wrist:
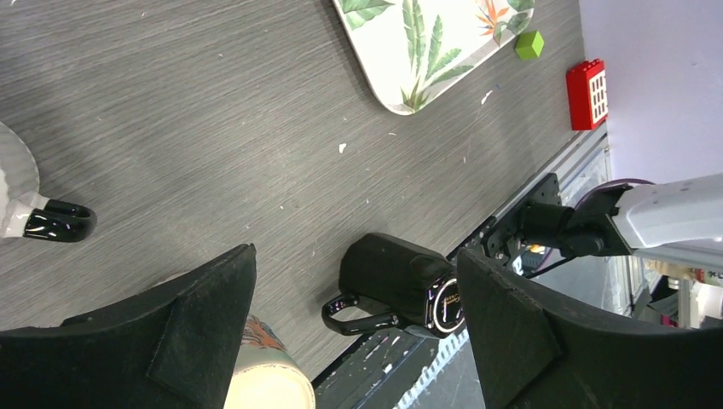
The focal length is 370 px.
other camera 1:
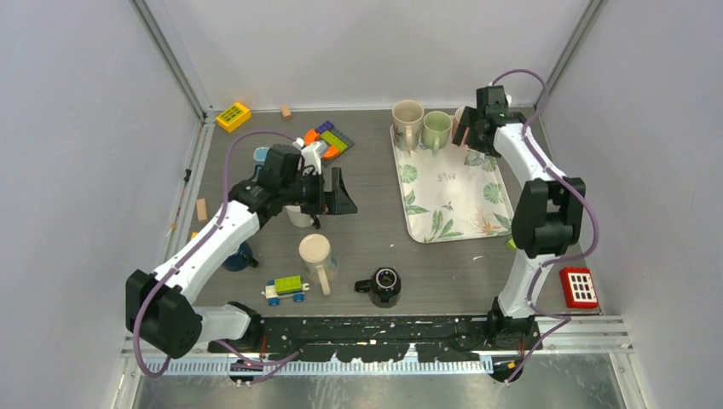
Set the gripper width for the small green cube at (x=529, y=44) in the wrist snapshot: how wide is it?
4.0cm.
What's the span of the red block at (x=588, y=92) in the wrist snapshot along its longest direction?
11.0cm.
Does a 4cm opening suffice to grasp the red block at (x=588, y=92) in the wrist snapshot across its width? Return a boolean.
False
